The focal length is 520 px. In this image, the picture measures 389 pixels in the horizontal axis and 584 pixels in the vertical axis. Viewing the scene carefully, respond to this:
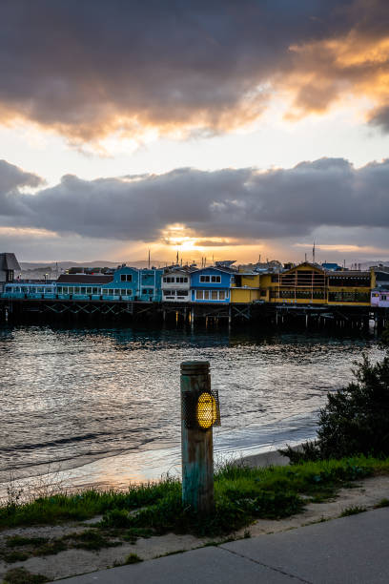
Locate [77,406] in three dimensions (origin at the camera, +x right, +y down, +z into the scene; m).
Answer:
(-5.32, 5.24, 23.56)

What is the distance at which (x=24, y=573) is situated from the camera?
14.5 ft

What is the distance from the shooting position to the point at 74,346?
48.4 m

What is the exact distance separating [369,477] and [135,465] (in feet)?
26.6

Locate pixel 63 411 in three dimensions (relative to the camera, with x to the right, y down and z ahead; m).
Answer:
(-5.69, 5.19, 22.44)

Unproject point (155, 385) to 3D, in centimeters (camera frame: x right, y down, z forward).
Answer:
(-222, 534, 2972)

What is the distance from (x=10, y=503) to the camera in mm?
7180

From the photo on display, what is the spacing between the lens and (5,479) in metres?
13.0

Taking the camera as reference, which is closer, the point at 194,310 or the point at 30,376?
the point at 30,376

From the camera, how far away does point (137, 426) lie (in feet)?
65.5

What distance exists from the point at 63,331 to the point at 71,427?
1810 inches

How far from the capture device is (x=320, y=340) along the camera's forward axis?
57719 millimetres

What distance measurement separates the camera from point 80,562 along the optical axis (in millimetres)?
4668

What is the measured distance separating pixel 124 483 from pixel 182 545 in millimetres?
7504

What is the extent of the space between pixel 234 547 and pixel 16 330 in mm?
64447

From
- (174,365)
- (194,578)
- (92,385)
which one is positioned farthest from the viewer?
(174,365)

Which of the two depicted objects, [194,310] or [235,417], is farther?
[194,310]

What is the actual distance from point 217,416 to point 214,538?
4.08 feet

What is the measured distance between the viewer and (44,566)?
4613 millimetres

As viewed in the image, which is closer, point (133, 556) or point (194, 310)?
point (133, 556)

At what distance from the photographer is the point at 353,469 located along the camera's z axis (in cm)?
757

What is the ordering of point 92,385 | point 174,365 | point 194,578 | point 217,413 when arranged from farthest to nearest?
point 174,365, point 92,385, point 217,413, point 194,578

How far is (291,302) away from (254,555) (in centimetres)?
7569
